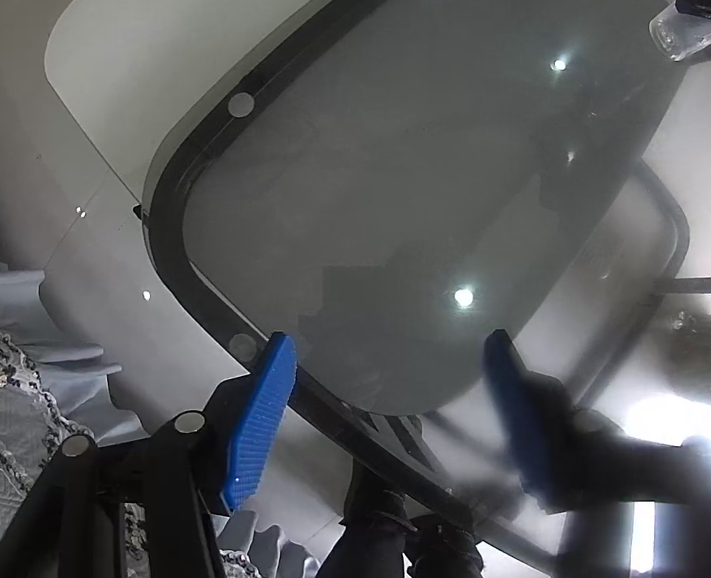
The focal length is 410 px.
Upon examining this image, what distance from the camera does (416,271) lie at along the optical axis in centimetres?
31.1

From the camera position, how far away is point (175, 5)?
30.8cm

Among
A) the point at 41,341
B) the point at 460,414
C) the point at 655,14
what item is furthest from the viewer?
the point at 460,414

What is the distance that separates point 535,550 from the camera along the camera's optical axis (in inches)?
10.88

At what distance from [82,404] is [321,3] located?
656 millimetres

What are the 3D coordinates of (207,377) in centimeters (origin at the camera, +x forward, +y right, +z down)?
(73.1, -28.0, 17.0)

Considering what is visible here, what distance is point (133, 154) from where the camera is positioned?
1.020ft

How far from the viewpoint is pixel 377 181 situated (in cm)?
30.8

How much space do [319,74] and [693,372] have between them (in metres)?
0.887

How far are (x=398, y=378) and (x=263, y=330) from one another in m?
0.109

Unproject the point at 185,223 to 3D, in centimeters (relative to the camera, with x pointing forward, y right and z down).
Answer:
(30.4, -13.5, -4.9)

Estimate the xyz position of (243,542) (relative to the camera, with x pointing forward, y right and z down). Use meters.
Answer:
(0.565, -0.189, 0.419)

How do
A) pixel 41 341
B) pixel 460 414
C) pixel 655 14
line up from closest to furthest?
pixel 655 14
pixel 41 341
pixel 460 414

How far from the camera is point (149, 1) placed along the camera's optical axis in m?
0.308

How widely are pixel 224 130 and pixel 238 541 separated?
60.8cm

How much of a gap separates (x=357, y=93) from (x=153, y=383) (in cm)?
67.9

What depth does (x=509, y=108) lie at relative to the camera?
1.010ft

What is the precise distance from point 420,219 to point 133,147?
258mm

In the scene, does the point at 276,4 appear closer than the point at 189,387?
Yes

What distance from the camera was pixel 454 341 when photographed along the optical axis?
31.3 cm

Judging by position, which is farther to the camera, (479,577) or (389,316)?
(479,577)

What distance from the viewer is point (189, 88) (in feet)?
1.018
